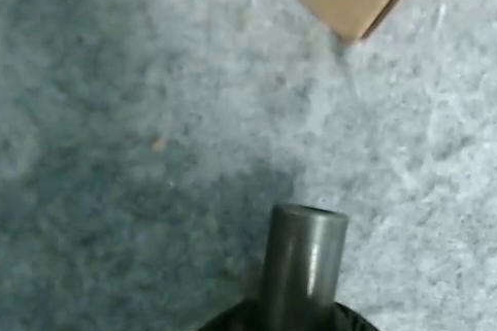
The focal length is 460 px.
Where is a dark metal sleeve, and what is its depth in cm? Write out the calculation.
Pixel: (307, 235)
Edge pixels: (263, 277), (335, 289)
Apparent size = √((335 − 263)² + (289 − 277)²) = 73 px
True size ≈ 1.8 cm
Distance = focal length × true size / apparent size = 460 × 1.8 / 73 = 11.3 cm
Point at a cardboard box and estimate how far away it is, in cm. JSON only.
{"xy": [351, 6], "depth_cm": 13.2}
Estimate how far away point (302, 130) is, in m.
0.141
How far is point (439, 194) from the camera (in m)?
0.153
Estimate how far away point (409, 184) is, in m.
0.150
